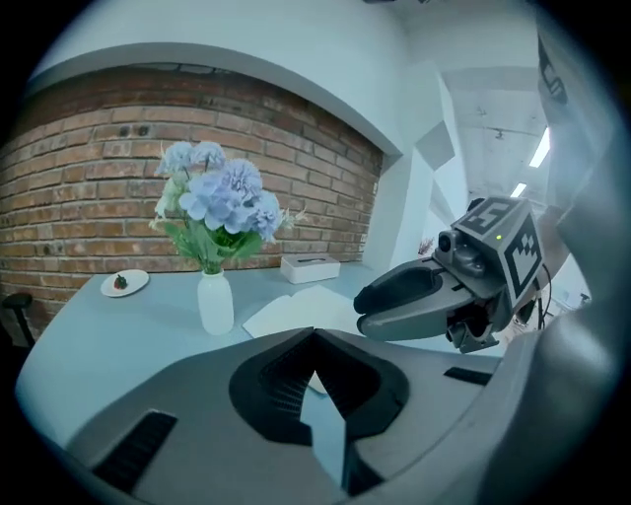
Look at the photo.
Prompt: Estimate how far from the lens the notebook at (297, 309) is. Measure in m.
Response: 0.359 m

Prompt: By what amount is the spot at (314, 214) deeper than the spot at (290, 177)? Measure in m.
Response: 0.109 m

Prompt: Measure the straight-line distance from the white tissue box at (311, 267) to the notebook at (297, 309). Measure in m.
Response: 0.175 m

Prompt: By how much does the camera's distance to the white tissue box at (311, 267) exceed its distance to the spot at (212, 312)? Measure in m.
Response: 0.290 m

